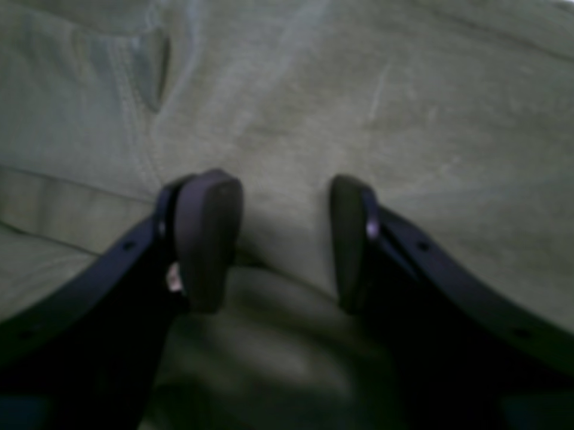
- Taking depth into account, what's the distance between the spot at (148, 86) and the spot at (188, 141)? No need to be exact. Answer in a sentence.
- It's about 3 centimeters.
- Work out how far the spot at (366, 137) is from the camera's viewpoint. No need to be exact. Tell me briefly.
- 12 centimeters, roughly.
- Please report the distance between the lens and the spot at (237, 55). No need to be exact. Tell me briefly.
- Roughly 13 centimeters.
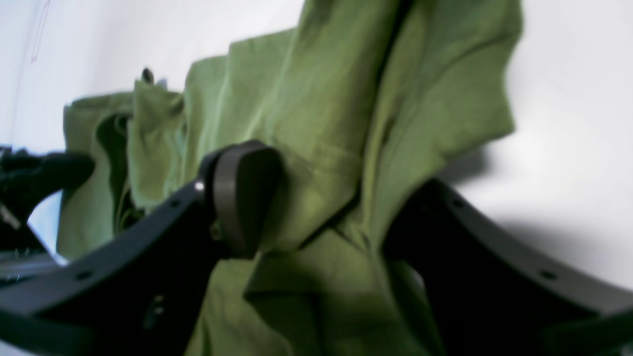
- Work out how far the spot at (612, 261) is from the camera's viewpoint. No need to be exact. Tell me briefly.
- 10 centimeters, roughly.
